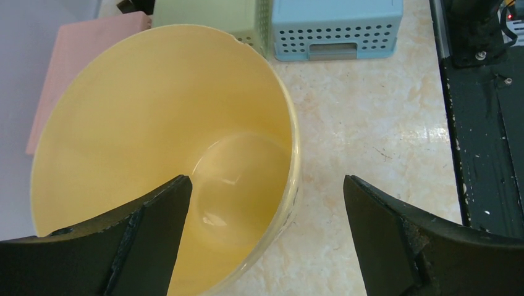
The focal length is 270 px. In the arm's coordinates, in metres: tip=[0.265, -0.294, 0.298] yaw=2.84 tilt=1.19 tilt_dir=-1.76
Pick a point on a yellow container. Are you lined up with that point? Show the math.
Yellow container: pixel (154, 123)
Spot straight below the gripper: (314, 213)
Gap right in the picture ≈ -0.177 m
Gap up in the picture ≈ 0.102 m
Picture right, in the arm's axes = (cos(yaw), sin(yaw)) = (cos(2.84), sin(2.84)) = (-0.955, 0.297)
Picture up, in the arm's axes = (-sin(yaw), cos(yaw)) = (-0.297, -0.955)
Move = gap right · picture right + gap up · picture up = -0.177 · (-0.955, 0.297) + 0.102 · (-0.297, -0.955) = (0.139, -0.150) m
New position = tip + move = (0.265, -0.294) + (0.139, -0.150) = (0.404, -0.444) m
Distance to move = √(0.139² + (-0.150)²) = 0.205 m
Lined up (within 0.02 m)? 0.205 ≥ 0.02, so no
